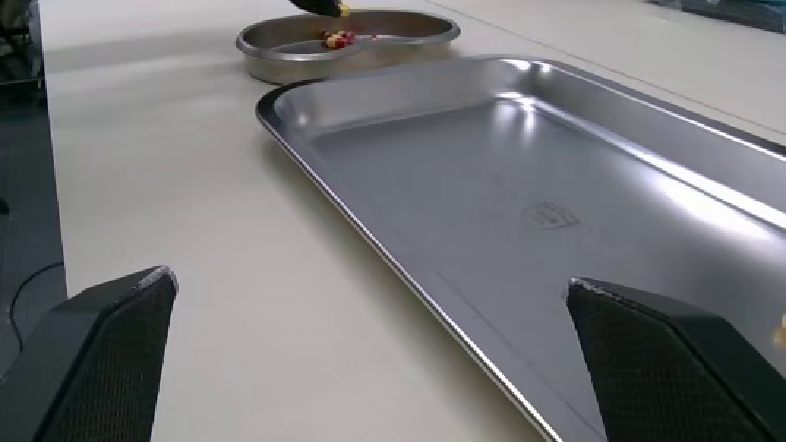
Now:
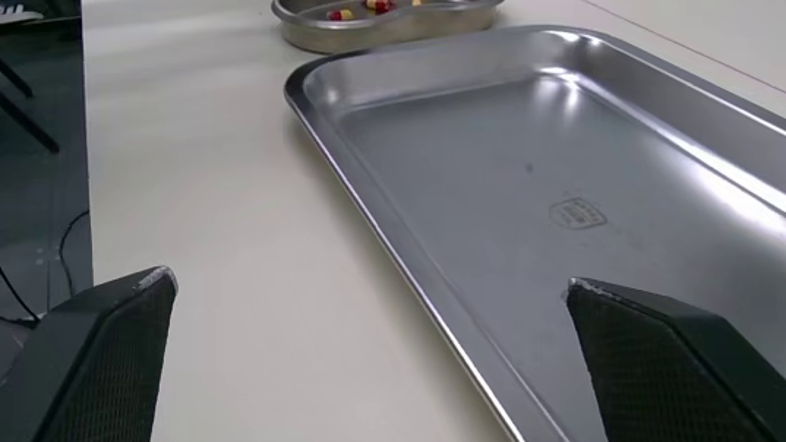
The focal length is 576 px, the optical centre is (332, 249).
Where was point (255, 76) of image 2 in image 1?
[223, 108]
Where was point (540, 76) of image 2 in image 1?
[498, 101]
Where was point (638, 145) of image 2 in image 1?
[595, 156]
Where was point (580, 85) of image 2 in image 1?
[536, 107]
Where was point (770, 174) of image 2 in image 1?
[719, 175]
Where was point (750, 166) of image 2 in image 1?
[700, 169]
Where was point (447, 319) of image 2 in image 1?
[439, 306]
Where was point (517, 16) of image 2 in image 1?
[470, 51]
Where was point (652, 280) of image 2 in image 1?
[627, 269]
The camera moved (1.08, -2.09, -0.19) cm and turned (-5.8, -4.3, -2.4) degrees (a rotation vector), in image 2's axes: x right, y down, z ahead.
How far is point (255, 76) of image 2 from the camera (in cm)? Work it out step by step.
Match in image 1: (223, 108)
Lens distortion: small
Without the rotation = (223, 108) rotated by (5.8, 4.3, 2.4) degrees = (272, 43)
Parallax in y = 43 − 76 = -33 px
Pixels from centre = 43 − 249 = -206 px
Depth = (focal length × move down − pixels from centre × move ahead) / parallax = (576 × (-2.09) − (-206) × (-0.19)) / (-33) = (-1203.84 − 39.14) / (-33) = -1242.98 / (-33) = 37.7 cm
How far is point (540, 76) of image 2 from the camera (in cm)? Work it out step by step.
Match in image 1: (498, 101)
Lens distortion: small
Without the rotation = (498, 101) rotated by (5.8, 4.3, 2.4) degrees = (560, 41)
Parallax in y = 41 − 76 = -35 px
Pixels from centre = 41 − 249 = -208 px
Depth = (focal length × move down − pixels from centre × move ahead) / parallax = (576 × (-2.09) − (-208) × (-0.19)) / (-35) = (-1203.84 − 39.52) / (-35) = -1243.36 / (-35) = 35.5 cm
